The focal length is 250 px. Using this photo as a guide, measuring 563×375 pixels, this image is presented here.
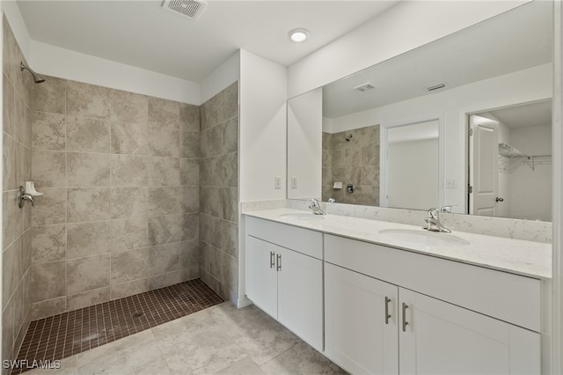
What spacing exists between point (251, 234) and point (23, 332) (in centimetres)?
183

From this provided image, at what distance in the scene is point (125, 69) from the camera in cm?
253

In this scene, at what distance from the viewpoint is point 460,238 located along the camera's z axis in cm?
133

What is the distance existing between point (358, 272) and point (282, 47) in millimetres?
1965

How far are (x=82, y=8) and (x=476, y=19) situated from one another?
2.51 metres

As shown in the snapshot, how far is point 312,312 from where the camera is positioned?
1600mm

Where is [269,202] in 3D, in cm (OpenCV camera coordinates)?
(-12, 15, 247)

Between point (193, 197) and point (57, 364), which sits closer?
point (57, 364)

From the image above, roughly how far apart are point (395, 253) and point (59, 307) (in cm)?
284

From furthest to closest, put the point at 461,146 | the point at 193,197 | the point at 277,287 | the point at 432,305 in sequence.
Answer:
the point at 193,197
the point at 277,287
the point at 461,146
the point at 432,305

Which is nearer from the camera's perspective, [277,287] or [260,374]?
[260,374]

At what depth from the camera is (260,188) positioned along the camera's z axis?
7.90 feet

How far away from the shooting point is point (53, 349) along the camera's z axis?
1753 millimetres

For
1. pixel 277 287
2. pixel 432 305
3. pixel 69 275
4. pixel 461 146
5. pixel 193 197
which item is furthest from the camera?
pixel 193 197

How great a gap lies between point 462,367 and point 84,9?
2980 mm

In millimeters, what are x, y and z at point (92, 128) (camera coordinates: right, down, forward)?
(-1795, -565, 2355)

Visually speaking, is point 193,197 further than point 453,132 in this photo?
Yes

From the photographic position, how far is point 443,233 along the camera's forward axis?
56.5 inches

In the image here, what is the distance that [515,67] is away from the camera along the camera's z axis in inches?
50.3

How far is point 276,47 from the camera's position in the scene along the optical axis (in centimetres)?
222

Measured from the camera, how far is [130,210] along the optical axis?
8.45 ft

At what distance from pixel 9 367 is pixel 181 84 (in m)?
2.73

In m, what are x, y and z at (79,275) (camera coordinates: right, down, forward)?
(-1.89, 0.83, 2.31)
